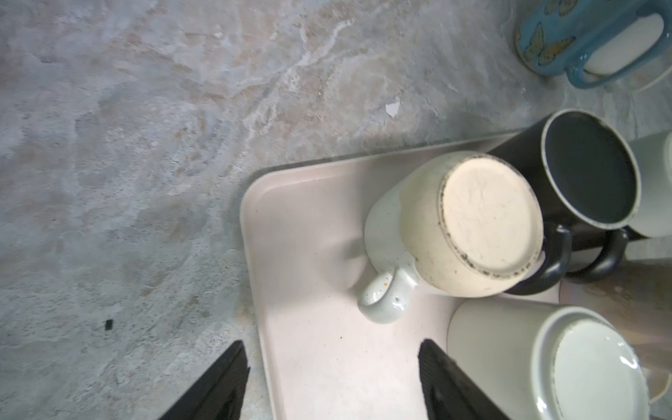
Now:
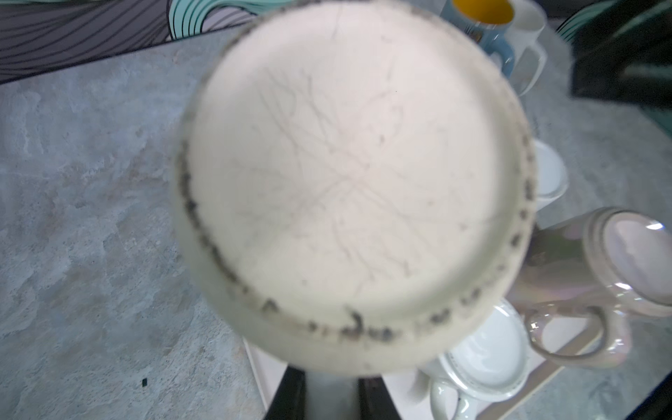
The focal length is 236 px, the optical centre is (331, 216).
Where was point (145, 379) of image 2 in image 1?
[110, 321]
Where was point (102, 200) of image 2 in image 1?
[82, 63]
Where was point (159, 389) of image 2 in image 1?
[127, 338]
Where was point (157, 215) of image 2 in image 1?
[158, 106]
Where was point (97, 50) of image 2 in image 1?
out of view
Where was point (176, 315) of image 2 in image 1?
[166, 247]
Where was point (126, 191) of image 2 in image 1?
[119, 61]
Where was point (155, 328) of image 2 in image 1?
[134, 257]
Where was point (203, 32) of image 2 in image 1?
out of view
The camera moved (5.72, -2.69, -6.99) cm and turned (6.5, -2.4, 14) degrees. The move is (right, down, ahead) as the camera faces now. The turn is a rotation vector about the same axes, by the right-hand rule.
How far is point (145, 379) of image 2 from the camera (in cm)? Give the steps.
Same point in image 1: (110, 321)
Lens distortion: small, but non-square pixels can throw off triangulation
Depth ≈ 23.5 cm
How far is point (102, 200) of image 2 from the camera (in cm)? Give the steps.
Same point in image 1: (82, 63)
Lens distortion: small, but non-square pixels can throw off triangulation
Depth ≈ 29.5 cm
